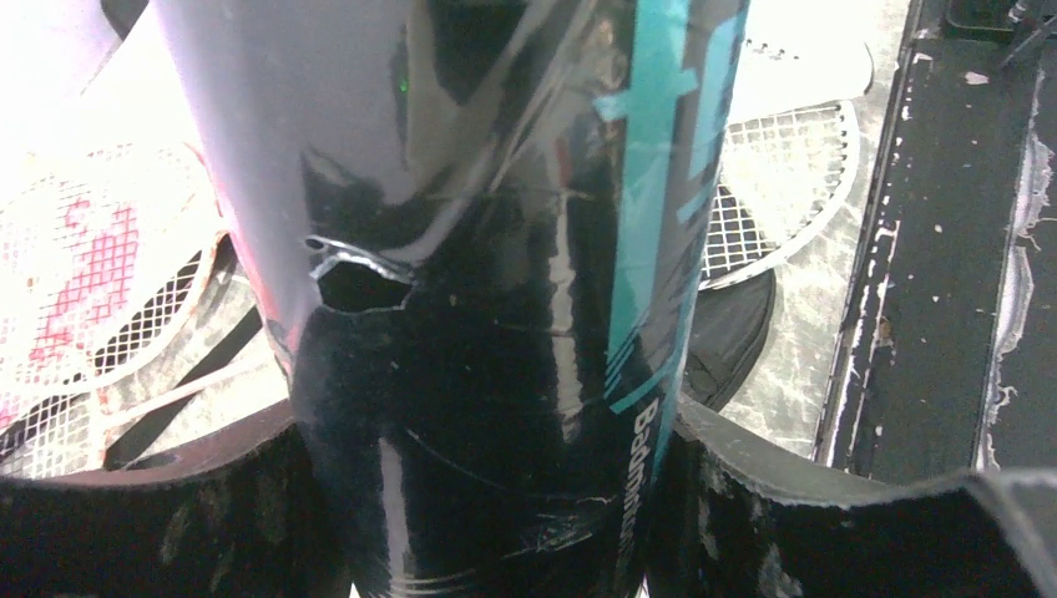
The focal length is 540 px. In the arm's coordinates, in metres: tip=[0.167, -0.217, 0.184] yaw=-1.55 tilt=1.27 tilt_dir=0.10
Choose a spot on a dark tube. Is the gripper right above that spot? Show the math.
Dark tube: at (499, 313)
Spot straight below the gripper: (505, 365)
Error right in the image ≈ 0.024 m
Error up in the image ≈ -0.017 m (measured in the arm's xy plane; from this camera angle, the point appears above the landing spot)
Image right, in the arm's axes = (cos(yaw), sin(yaw)) = (cos(-1.55), sin(-1.55)) = (0.021, -1.000)
Image up, in the arm's axes = (-sin(yaw), cos(yaw)) = (1.000, 0.021)
Move = error right × image right + error up × image up = 0.024 × (0.021, -1.000) + (-0.017) × (1.000, 0.021) = (-0.016, -0.024) m
Target = tip + move = (0.167, -0.217) + (-0.016, -0.024) = (0.151, -0.241) m
Length of the move = √((-0.016)² + (-0.024)²) = 0.029 m
Lined up (within 0.02 m)? 0.029 ≥ 0.02, so no
